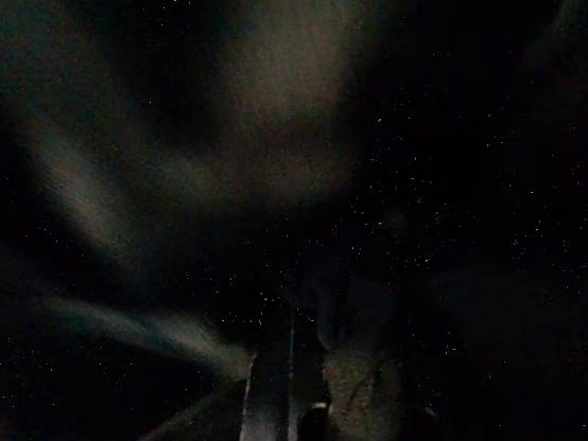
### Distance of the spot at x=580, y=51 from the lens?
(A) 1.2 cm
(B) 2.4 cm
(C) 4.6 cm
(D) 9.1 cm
(D)

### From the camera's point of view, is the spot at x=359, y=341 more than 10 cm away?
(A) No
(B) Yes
(A)

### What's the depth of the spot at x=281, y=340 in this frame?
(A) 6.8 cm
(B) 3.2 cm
(A)

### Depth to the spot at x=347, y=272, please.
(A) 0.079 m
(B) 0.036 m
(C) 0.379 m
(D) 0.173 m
(A)

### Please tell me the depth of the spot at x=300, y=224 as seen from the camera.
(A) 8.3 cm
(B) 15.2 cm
(A)

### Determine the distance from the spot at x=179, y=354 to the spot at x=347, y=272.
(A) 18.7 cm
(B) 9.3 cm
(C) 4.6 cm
(C)

